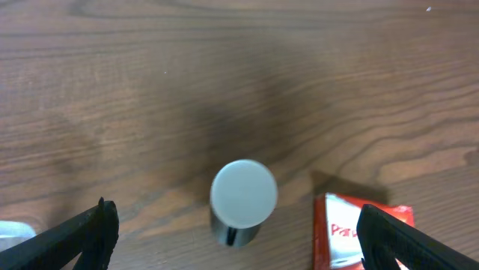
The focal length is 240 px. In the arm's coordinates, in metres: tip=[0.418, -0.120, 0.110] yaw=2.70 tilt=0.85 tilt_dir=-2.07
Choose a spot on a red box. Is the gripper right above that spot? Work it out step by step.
Red box: at (337, 247)
Where the gripper would land: (235, 224)
Offset right in the picture: about 0.079 m
Offset up in the picture: about -0.009 m
Picture right, in the arm's axes = (cos(yaw), sin(yaw)) = (cos(2.70), sin(2.70)) = (-0.904, 0.427)
Picture up, in the arm's axes = (-sin(yaw), cos(yaw)) = (-0.427, -0.904)
Move = offset right * picture right + offset up * picture up = 0.079 * (-0.904, 0.427) + (-0.009) * (-0.427, -0.904) = (-0.068, 0.042) m
Goal = tip + move = (0.418, -0.120) + (-0.068, 0.042) = (0.350, -0.078) m
Distance to move = sqrt((-0.068)^2 + 0.042^2) = 0.080 m
Lined up (within 0.02 m)? 0.080 >= 0.02, so no
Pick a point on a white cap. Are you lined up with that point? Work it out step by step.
White cap: at (243, 196)
Where the gripper would land: (235, 224)
Offset right in the picture: about 0.003 m
Offset up in the picture: about 0.012 m
Picture right, in the arm's axes = (cos(yaw), sin(yaw)) = (cos(2.70), sin(2.70)) = (-0.904, 0.427)
Picture up, in the arm's axes = (-sin(yaw), cos(yaw)) = (-0.427, -0.904)
Move = offset right * picture right + offset up * picture up = 0.003 * (-0.904, 0.427) + 0.012 * (-0.427, -0.904) = (-0.008, -0.010) m
Goal = tip + move = (0.418, -0.120) + (-0.008, -0.010) = (0.410, -0.130) m
Distance to move = sqrt((-0.008)^2 + (-0.010)^2) = 0.013 m
Lined up (within 0.02 m)? 0.013 < 0.02, so yes
